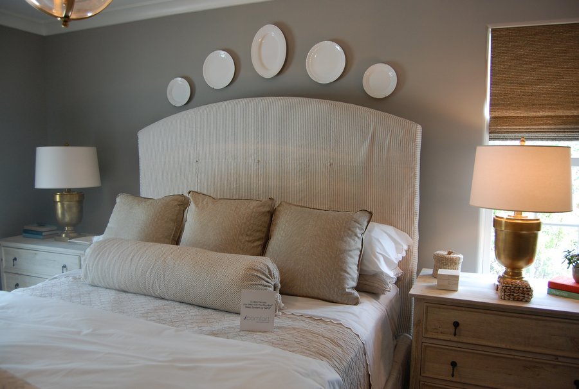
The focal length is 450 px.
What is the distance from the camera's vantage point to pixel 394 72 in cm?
244

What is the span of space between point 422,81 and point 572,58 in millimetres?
694

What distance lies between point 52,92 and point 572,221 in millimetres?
3748

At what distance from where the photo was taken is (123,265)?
6.73 feet

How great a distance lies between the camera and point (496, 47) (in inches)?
89.2

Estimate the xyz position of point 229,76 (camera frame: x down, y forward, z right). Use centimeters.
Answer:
(-75, 287, -38)

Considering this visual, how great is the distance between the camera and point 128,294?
2.04 m

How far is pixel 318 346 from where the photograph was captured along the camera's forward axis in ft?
4.94

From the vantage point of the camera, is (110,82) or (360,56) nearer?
(360,56)

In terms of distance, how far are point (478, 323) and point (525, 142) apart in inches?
34.7

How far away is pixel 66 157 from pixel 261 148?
4.73ft

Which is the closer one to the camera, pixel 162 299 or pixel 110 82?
pixel 162 299

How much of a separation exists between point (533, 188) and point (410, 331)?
1.01 metres

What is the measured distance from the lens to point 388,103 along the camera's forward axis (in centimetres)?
249

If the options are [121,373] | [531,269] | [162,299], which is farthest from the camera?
[531,269]

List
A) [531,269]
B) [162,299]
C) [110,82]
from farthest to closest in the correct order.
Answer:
[110,82]
[531,269]
[162,299]

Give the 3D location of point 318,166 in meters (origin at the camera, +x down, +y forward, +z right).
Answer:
(-0.15, 2.46, 0.16)

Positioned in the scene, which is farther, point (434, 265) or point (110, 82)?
point (110, 82)

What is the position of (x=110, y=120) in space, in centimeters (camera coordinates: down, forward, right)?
(-56, 340, -135)

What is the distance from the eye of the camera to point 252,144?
2652 mm

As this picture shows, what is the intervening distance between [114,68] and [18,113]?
2.83 feet

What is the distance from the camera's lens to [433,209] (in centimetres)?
243

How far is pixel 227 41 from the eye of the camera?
9.50ft
